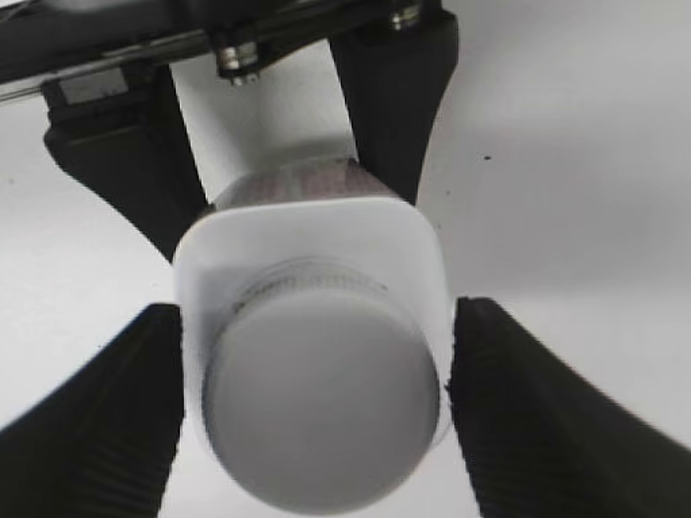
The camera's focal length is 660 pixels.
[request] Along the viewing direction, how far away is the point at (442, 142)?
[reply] About 21.4 cm.
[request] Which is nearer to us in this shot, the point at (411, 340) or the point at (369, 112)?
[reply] The point at (411, 340).
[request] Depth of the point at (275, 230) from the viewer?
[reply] About 12.8 cm.
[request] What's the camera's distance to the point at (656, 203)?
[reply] About 22.0 cm.
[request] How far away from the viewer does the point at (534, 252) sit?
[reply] About 22.5 cm.
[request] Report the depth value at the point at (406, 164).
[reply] About 15.7 cm.
